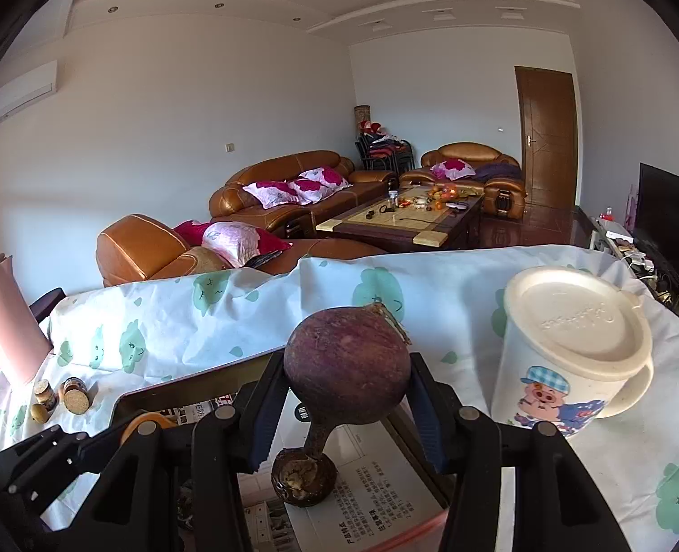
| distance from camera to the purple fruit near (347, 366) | 9 centimetres |
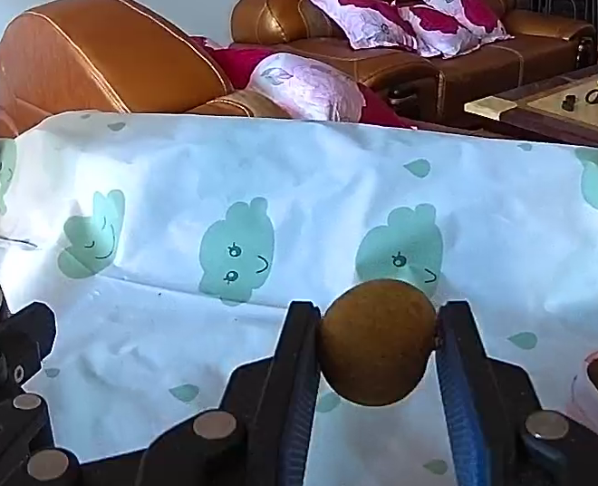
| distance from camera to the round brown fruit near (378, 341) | 11 centimetres |
